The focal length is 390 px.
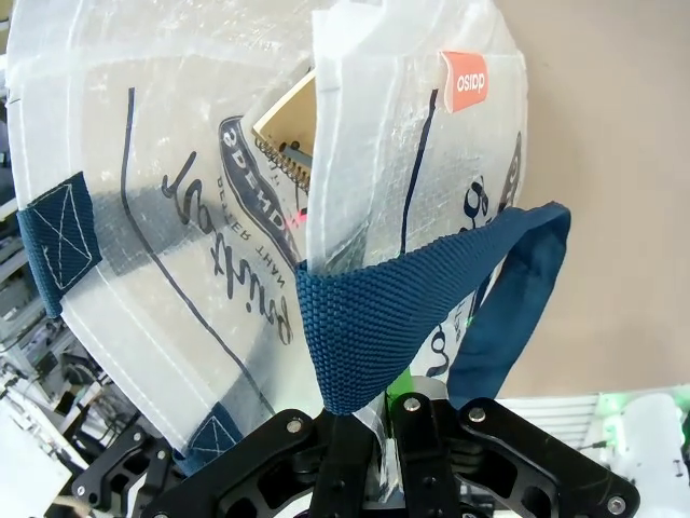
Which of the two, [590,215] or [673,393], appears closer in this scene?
[590,215]

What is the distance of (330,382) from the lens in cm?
9.0

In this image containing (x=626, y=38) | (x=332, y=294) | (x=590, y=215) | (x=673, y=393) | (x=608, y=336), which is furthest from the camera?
(x=673, y=393)

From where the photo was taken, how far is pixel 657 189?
0.279m

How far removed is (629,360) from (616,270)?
142 millimetres

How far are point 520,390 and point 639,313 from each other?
18.0 centimetres

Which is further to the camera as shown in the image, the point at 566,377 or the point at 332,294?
the point at 566,377

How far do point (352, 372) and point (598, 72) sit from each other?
324 millimetres

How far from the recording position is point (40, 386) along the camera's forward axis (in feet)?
5.412

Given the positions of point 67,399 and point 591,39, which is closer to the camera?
point 591,39

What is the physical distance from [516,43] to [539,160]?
0.340ft

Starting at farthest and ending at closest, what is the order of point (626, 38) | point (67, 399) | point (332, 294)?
1. point (67, 399)
2. point (626, 38)
3. point (332, 294)

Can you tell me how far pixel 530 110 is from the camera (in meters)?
0.286

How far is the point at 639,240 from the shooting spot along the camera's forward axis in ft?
1.014

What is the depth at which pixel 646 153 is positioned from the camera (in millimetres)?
268

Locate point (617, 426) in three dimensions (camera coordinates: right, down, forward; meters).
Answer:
(0.532, 0.313, 0.590)

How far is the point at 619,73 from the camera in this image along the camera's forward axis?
0.243 m

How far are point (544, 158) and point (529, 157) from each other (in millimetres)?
14

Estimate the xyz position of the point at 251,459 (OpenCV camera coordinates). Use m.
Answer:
(-0.023, 0.047, 0.085)

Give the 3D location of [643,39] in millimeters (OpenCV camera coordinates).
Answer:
(251, -192, 218)

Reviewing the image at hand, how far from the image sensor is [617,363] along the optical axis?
0.388m

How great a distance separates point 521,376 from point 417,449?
41.4 centimetres

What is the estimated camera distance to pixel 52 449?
4.880 feet
